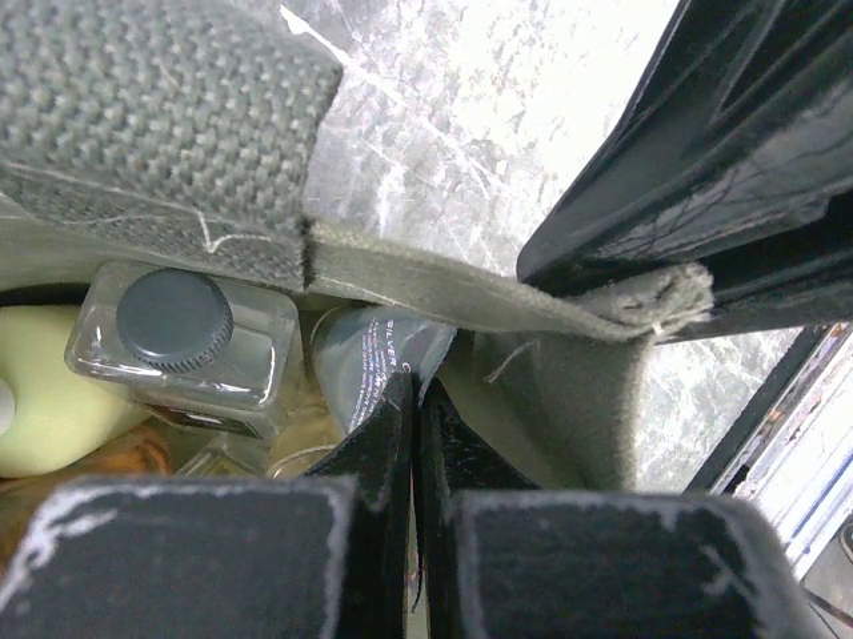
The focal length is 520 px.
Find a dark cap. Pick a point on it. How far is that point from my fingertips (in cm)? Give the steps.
Where the fingertips would meet: pixel (429, 389), depth ≈ 14.9 cm
Dark cap: pixel (173, 313), depth ≈ 17.3 cm
Ahead = object depth − fingertip depth = 17.3 − 14.9 = 2.4 cm
Right of the fingertips ≈ -8.5 cm
Down from the fingertips ≈ -2.2 cm
Total distance = √(ahead² + right² + down²) = √(2.4² + (-8.5)² + (-2.2)²) = 9.1 cm
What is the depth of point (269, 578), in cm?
3.1
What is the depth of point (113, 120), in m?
0.058
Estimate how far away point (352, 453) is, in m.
0.092
